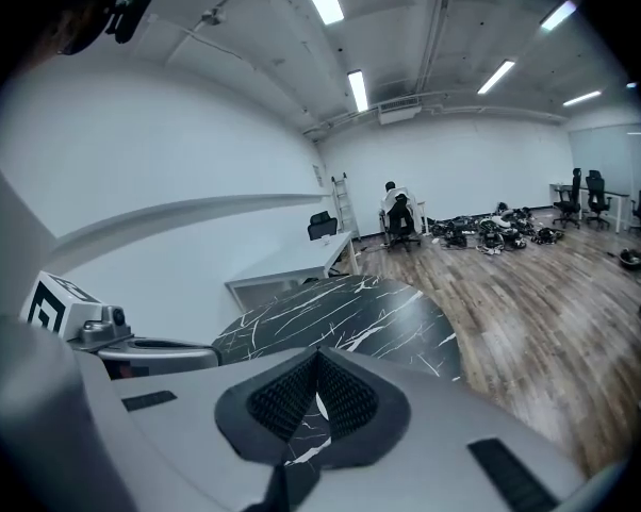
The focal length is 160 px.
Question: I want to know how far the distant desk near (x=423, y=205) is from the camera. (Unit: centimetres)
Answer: 309.3

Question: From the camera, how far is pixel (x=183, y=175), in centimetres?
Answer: 96.4

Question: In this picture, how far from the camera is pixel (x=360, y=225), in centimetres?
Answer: 435.9

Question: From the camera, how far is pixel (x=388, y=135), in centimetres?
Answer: 343.4

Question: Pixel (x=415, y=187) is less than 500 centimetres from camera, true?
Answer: yes

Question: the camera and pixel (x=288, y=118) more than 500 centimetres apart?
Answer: no

